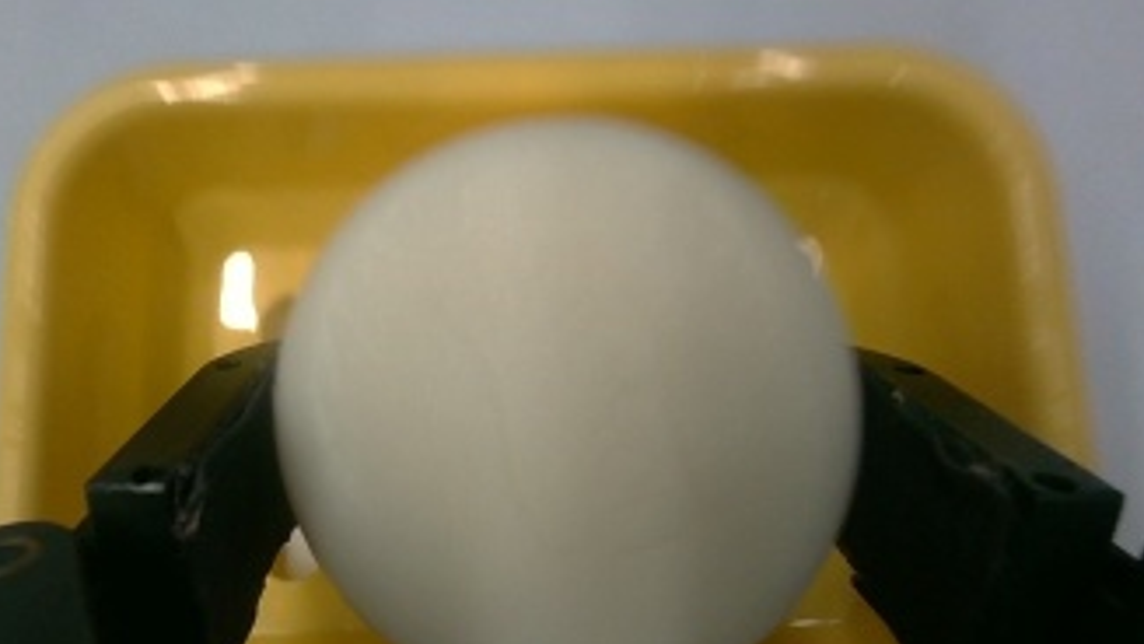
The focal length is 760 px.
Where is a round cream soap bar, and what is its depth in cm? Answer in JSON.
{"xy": [568, 393], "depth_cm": 7.5}
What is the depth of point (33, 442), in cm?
9.4
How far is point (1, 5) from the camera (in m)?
0.142
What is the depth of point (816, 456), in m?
0.068
